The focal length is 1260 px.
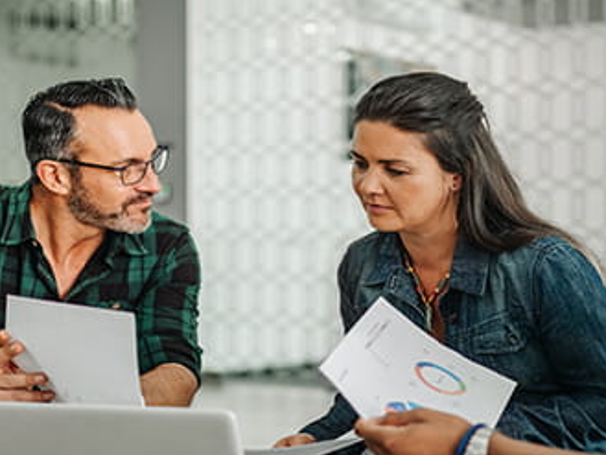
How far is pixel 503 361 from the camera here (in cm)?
162

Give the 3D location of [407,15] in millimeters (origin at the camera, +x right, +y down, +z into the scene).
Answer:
(445, -919, 5602)

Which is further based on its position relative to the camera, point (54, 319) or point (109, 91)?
point (109, 91)

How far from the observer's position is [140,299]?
193 centimetres

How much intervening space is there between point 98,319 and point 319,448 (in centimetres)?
27

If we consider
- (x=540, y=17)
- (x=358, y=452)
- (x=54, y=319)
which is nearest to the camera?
(x=54, y=319)

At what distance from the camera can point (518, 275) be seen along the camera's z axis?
5.24 feet

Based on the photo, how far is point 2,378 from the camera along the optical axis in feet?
5.06

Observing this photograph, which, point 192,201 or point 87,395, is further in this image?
point 192,201

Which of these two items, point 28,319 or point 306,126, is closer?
point 28,319

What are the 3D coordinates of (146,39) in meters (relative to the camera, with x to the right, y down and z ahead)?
(-0.72, -0.87, 5.77)

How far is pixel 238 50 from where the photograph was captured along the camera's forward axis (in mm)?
5783

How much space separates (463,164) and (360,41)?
414 cm

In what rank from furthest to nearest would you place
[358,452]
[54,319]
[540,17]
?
[540,17], [358,452], [54,319]

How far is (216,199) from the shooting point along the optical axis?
5.90m

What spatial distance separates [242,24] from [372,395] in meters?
4.67

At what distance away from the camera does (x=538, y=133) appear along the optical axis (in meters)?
5.22

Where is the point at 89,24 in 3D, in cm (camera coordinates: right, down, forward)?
(-101, -96, 592)

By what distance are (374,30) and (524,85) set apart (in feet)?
2.56

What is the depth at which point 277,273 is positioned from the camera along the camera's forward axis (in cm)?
585

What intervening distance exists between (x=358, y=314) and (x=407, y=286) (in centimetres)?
9

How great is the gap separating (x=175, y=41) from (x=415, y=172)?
432 centimetres

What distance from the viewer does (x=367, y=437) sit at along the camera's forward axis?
3.92 ft
